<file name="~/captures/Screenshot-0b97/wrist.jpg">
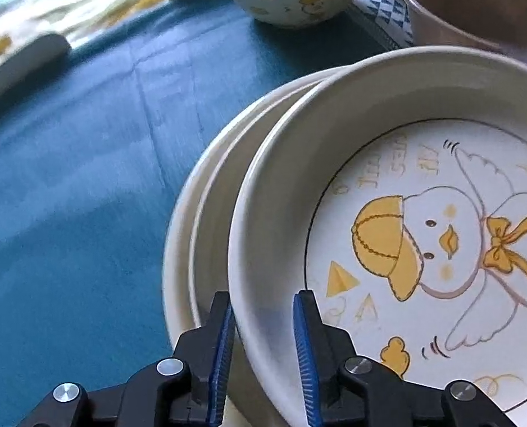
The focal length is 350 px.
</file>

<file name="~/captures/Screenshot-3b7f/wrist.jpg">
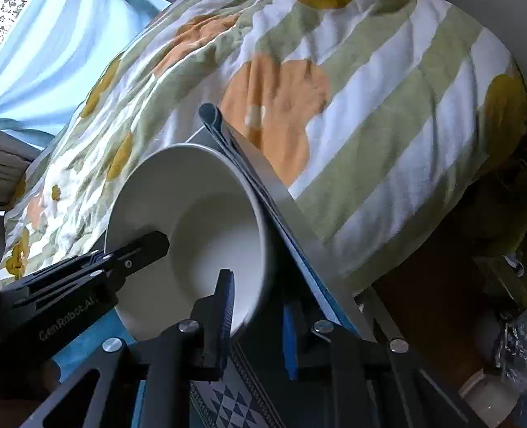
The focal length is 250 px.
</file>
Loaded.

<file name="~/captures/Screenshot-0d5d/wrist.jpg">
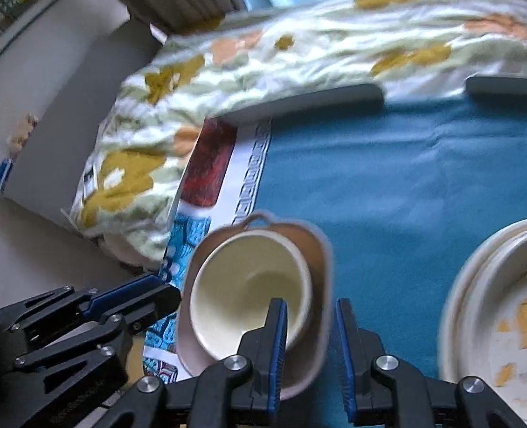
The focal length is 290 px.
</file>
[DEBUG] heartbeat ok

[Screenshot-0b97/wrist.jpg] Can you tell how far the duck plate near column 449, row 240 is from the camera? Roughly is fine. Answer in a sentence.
The depth of the duck plate near column 449, row 240 is 12 centimetres.
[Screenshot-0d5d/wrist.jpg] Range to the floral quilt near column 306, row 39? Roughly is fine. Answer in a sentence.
The floral quilt near column 306, row 39 lies at roughly 81 centimetres from the camera.
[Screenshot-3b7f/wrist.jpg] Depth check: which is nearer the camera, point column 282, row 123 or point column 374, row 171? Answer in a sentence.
Of point column 282, row 123 and point column 374, row 171, the shallower in depth is point column 374, row 171.
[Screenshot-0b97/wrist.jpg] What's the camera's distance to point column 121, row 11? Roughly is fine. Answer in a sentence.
Point column 121, row 11 has a depth from the camera of 60 centimetres.
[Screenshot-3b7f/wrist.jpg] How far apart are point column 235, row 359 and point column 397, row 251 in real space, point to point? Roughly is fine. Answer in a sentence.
A straight line from point column 235, row 359 to point column 397, row 251 would be 30 centimetres long.
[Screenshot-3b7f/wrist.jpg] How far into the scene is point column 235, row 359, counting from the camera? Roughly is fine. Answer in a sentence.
The camera sees point column 235, row 359 at a depth of 14 centimetres.
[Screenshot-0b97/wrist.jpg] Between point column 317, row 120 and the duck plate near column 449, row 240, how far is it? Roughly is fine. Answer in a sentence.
The estimated distance from point column 317, row 120 to the duck plate near column 449, row 240 is 7 centimetres.
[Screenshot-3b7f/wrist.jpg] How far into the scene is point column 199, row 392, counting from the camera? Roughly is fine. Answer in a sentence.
Looking through the camera, point column 199, row 392 is about 15 centimetres away.
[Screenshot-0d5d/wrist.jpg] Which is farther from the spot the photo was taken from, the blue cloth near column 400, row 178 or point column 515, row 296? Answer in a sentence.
Of the pair the blue cloth near column 400, row 178 and point column 515, row 296, the one farther out is the blue cloth near column 400, row 178.
